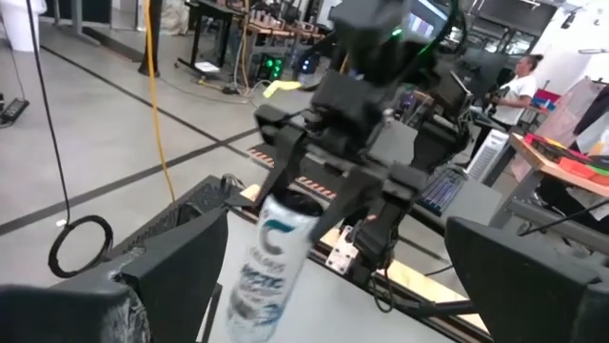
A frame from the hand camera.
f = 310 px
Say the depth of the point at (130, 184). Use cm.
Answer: 201.8 centimeters
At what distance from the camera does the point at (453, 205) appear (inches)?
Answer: 42.8 inches
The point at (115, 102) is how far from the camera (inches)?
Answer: 114.8 inches
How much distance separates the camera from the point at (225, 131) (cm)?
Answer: 314.1 centimeters
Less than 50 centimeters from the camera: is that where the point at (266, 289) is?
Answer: yes
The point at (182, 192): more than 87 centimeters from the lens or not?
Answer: yes
